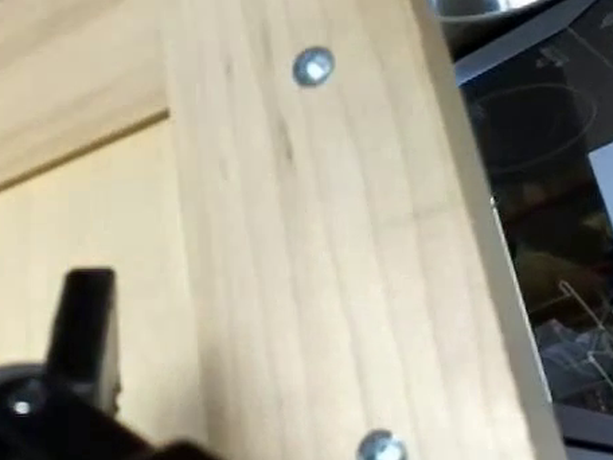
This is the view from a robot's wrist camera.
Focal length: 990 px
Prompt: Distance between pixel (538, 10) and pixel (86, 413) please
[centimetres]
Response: Best guess: 104.4 cm.

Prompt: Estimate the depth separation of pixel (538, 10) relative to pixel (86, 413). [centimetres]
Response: 97.5 cm.

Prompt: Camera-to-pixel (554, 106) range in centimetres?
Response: It's about 127.0 cm away.

